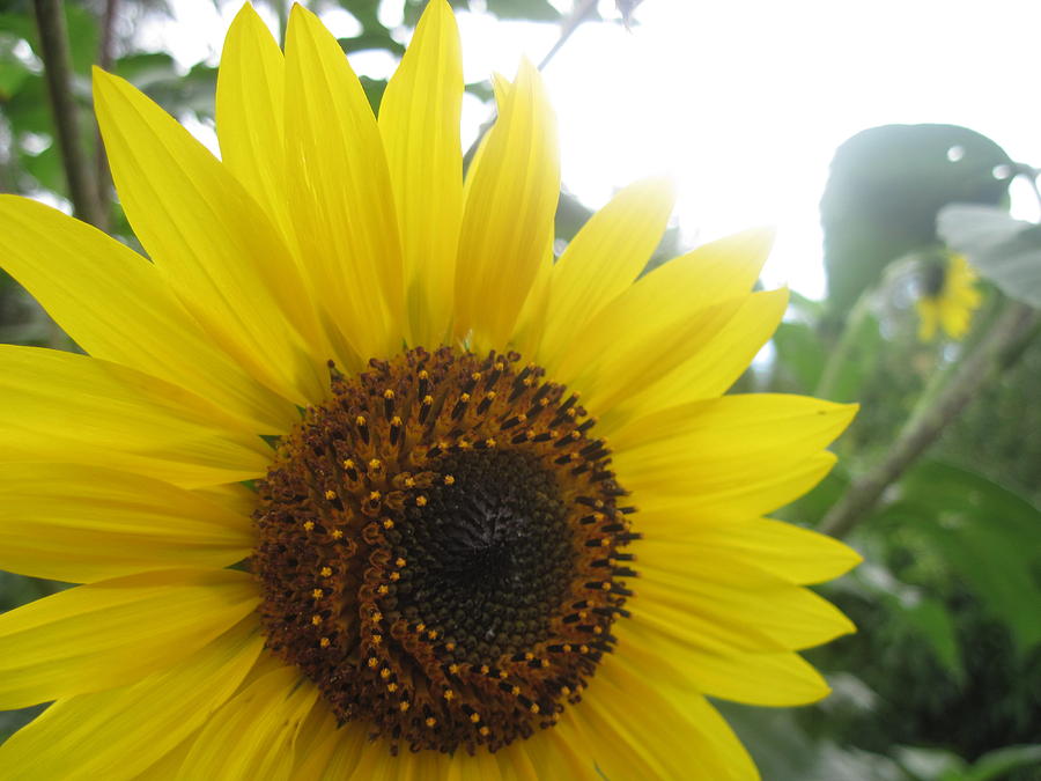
[INFO] the sunflower at (946, 297) camera range: 149.0 cm
[INFO] camera depth of the green leaf at (899, 197): 71.1 cm
[INFO] farther one between the spot at (692, 304) and the spot at (119, 449): The spot at (692, 304)
[INFO] distance camera to the spot at (855, 223): 71.7 cm
[INFO] the spot at (349, 117) depth estimate: 43.0 cm
